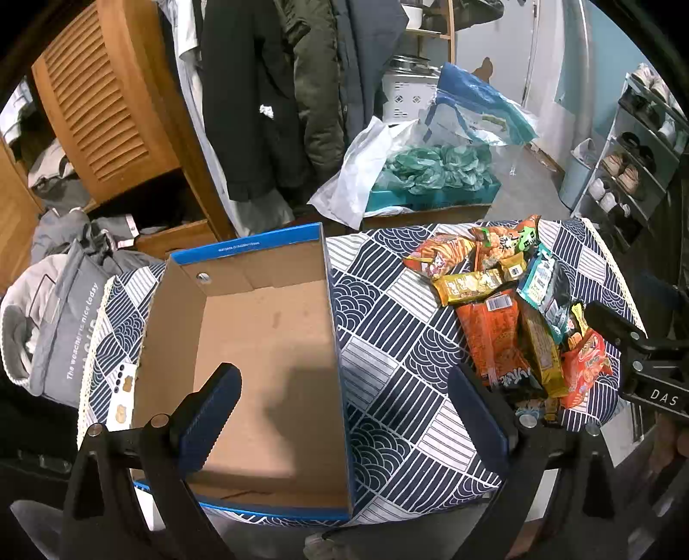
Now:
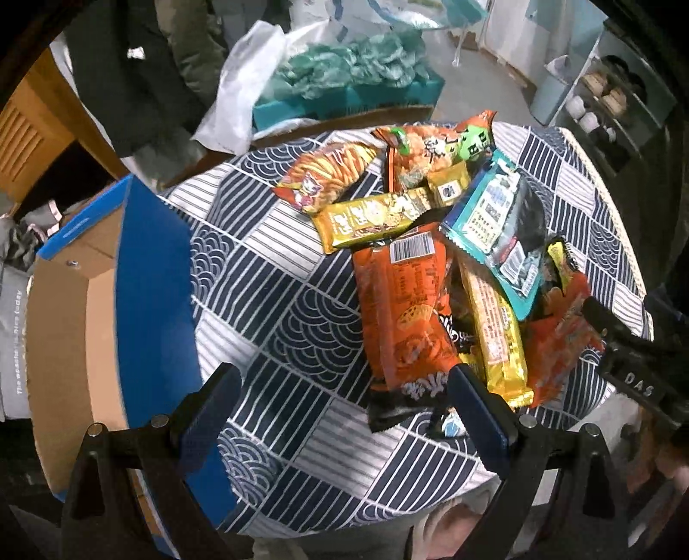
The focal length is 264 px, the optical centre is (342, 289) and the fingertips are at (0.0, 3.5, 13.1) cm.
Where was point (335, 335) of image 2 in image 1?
[446, 359]
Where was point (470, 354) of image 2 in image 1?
[531, 363]
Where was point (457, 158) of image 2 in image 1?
[517, 249]
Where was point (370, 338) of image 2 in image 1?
[476, 354]
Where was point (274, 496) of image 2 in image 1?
[396, 477]
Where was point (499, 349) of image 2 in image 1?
[547, 360]
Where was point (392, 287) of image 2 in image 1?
[490, 324]
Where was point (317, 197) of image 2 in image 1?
[441, 269]
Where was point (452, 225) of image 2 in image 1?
[521, 289]
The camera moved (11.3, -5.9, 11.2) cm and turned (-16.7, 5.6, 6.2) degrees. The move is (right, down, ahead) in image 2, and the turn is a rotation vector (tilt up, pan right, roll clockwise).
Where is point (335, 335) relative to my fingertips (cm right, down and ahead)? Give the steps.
Same point in image 1: (446, 359)
Lens distortion: too large to triangulate
Depth by eye ≈ 22.7 cm
Right of the camera = (x - centre x) · depth / focal length = (335 - 342) · 22.7 / 264 = -0.6 cm
Down from the camera = (y - centre y) · depth / focal length = (335 - 289) · 22.7 / 264 = 4.0 cm
Offset = (right, down, depth) - fingertips = (-0.6, 4.0, 22.7) - (0.0, 3.5, 13.1) = (-0.6, 0.5, 9.6) cm
If I closed now, would that point be between the fingertips? no
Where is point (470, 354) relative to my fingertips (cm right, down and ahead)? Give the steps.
Same point in image 1: (531, 363)
Lens distortion: too large to triangulate
Depth by eye ≈ 19.9 cm
Right of the camera ≈ 10.8 cm
Down from the camera ≈ 5.4 cm
Offset = (right, down, depth) - fingertips = (10.8, 5.4, 19.9) - (0.0, 3.5, 13.1) = (10.8, 1.9, 6.8) cm
If I closed now, would that point be between the fingertips? no
